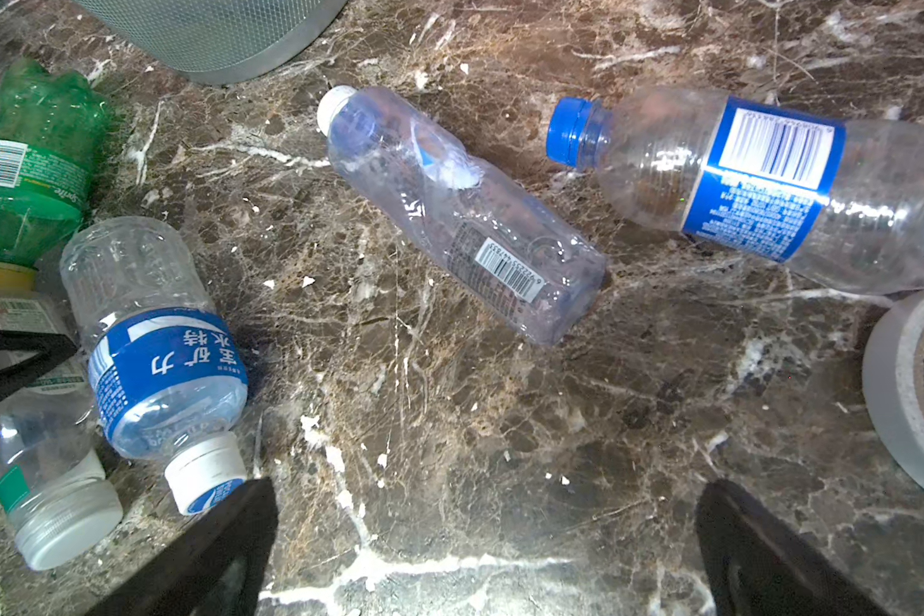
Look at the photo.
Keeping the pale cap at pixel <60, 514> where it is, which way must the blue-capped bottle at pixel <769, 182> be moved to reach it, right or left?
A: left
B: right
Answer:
A
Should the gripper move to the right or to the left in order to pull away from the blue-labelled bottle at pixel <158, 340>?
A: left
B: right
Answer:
B
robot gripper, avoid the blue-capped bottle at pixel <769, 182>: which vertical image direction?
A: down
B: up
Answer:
A
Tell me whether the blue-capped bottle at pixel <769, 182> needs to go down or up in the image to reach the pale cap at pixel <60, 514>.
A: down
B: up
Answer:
A
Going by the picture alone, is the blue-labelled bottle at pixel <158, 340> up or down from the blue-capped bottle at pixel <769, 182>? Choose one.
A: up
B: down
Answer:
B
